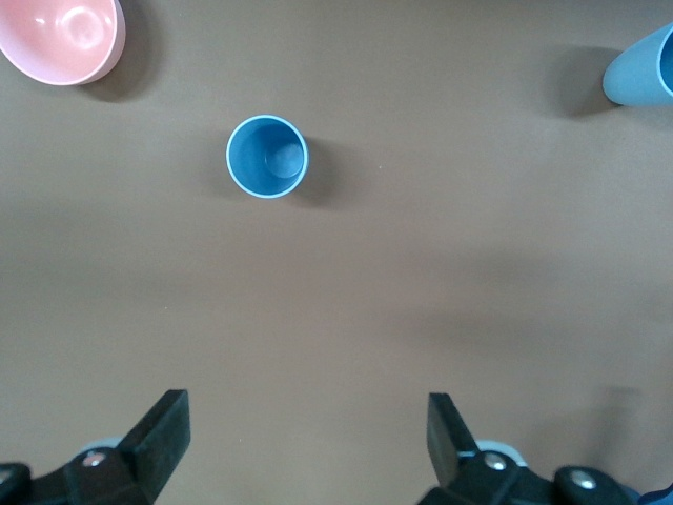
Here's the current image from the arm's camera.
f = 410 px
The blue cup near (267, 152) lies roughly 0.382 metres from the fingertips.
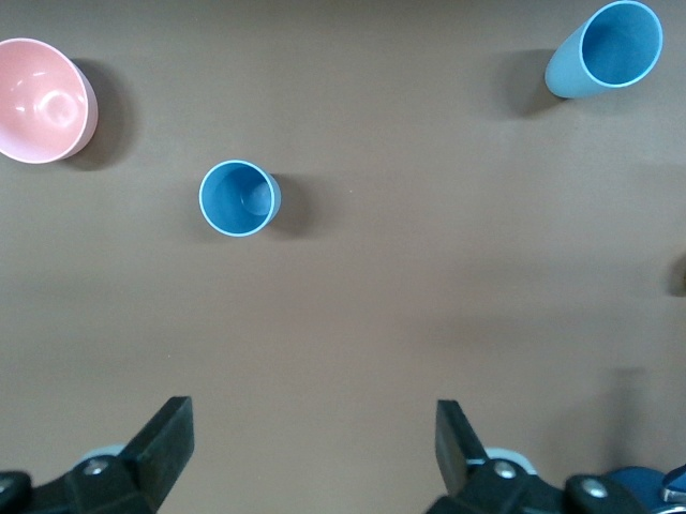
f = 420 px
The blue cup near (239, 193) lies roughly 0.404 metres from the fingertips.
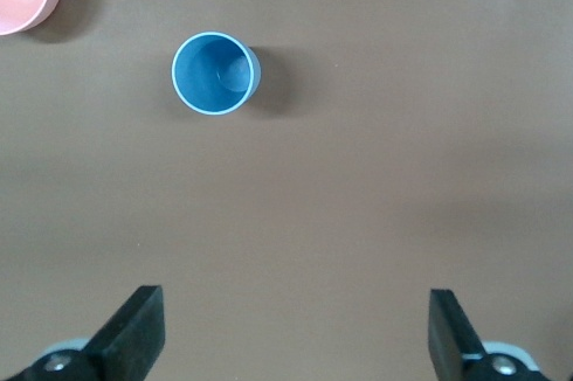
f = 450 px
The blue cup near (214, 68) lies roughly 0.404 metres from the fingertips.
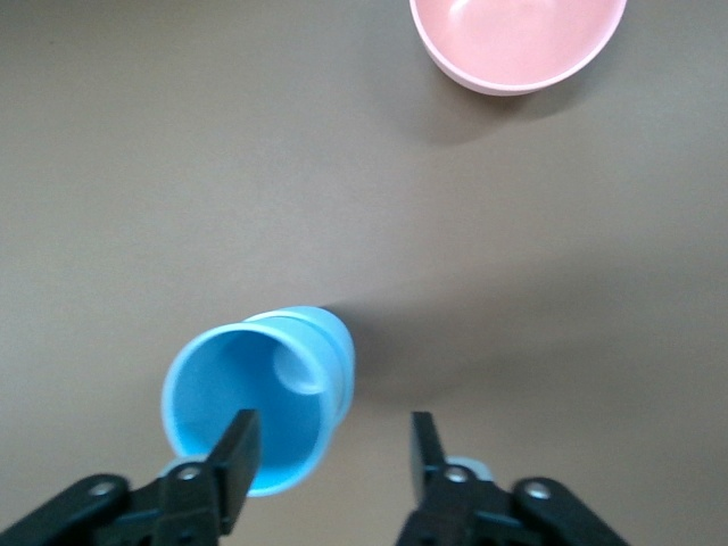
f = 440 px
The blue cup near (281, 363) lies roughly 0.146 metres from the fingertips.
